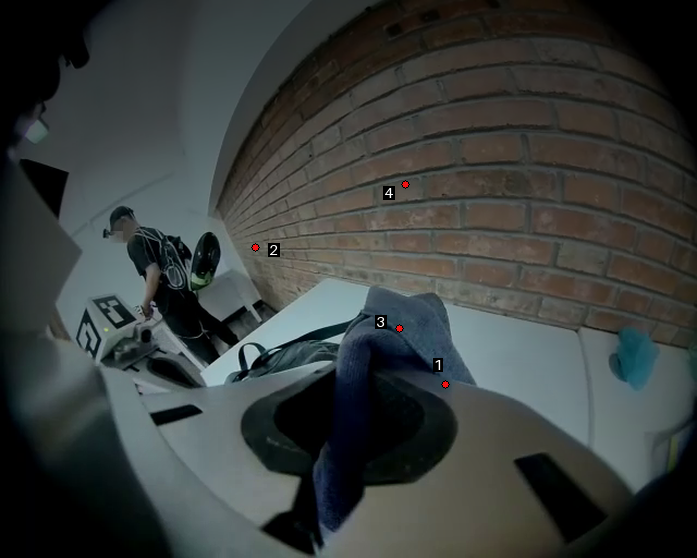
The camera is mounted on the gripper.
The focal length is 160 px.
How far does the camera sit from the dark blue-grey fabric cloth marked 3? roughly 8.2 centimeters
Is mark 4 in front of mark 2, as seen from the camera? yes
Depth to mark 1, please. roughly 5.3 centimeters
